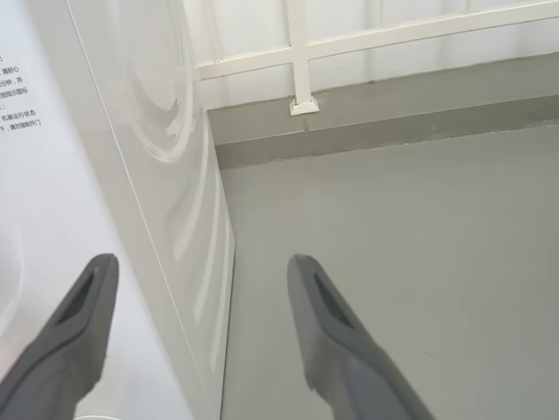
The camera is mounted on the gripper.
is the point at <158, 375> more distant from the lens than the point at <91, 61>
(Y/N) Y
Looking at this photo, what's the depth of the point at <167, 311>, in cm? approximately 37.3 centimetres
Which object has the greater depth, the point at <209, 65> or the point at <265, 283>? the point at <209, 65>
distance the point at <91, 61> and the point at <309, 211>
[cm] approximately 64.2 centimetres
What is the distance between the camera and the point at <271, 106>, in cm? approximately 112.0 centimetres
